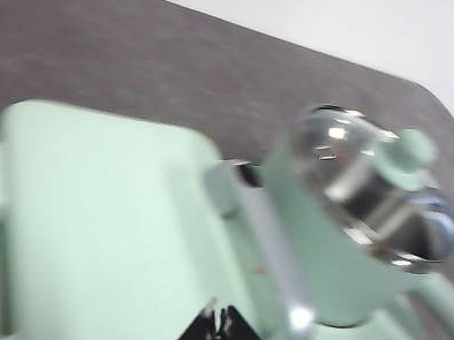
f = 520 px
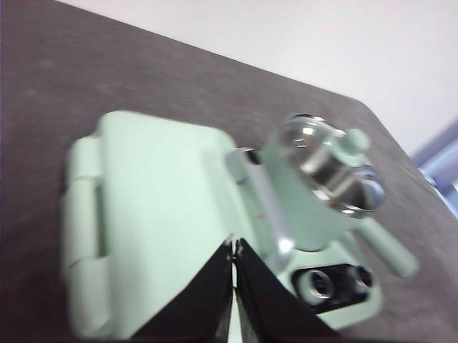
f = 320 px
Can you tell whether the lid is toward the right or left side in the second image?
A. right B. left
A. right
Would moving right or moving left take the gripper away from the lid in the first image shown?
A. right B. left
B. left
